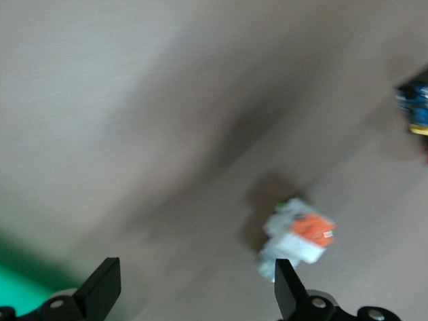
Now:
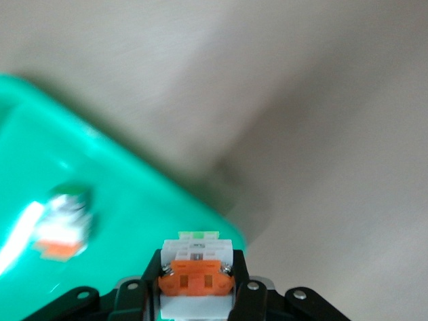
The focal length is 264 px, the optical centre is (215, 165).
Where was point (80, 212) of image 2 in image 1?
out of view
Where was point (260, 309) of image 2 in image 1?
on the gripper
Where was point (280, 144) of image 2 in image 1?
[158, 213]
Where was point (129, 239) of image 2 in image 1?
out of view
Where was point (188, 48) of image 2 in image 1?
[37, 100]
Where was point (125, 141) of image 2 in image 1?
out of view
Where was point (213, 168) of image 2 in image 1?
[77, 239]
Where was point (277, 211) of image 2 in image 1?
[160, 287]
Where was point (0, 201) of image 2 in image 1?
out of view
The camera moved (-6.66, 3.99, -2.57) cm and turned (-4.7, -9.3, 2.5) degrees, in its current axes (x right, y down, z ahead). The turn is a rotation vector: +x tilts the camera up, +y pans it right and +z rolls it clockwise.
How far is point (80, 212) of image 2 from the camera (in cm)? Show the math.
In image 1: out of view, so can't triangulate
Estimated depth ≈ 24.0 cm
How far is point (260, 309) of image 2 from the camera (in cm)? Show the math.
In image 1: it moves with the camera, so can't triangulate
Estimated depth ≈ 9.4 cm
